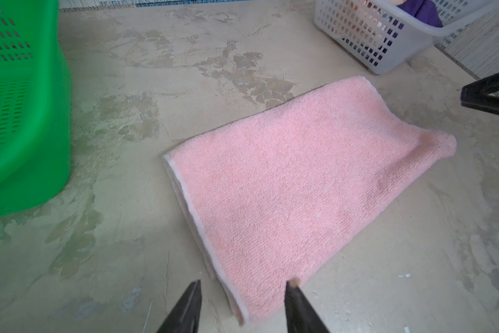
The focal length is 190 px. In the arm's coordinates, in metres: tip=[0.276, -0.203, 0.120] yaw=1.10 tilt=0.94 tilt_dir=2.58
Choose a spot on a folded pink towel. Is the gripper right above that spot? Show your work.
Folded pink towel: at (292, 179)
Where the gripper would land: (228, 269)
Error right in the picture ≈ 0.077 m
Error up in the picture ≈ 0.091 m
Picture right, in the arm's axes = (cos(yaw), sin(yaw)) = (cos(1.10), sin(1.10)) = (0.454, 0.891)
Picture up, in the arm's axes = (-sin(yaw), cos(yaw)) = (-0.891, 0.454)
Move = error right × picture right + error up × picture up = 0.077 × (0.454, 0.891) + 0.091 × (-0.891, 0.454) = (-0.046, 0.110) m
Target = tip + move = (0.276, -0.203) + (-0.046, 0.110) = (0.230, -0.093) m
Length of the move = √((-0.046)² + 0.110²) = 0.119 m
Lined up (within 0.02 m)? 0.119 ≥ 0.02, so no
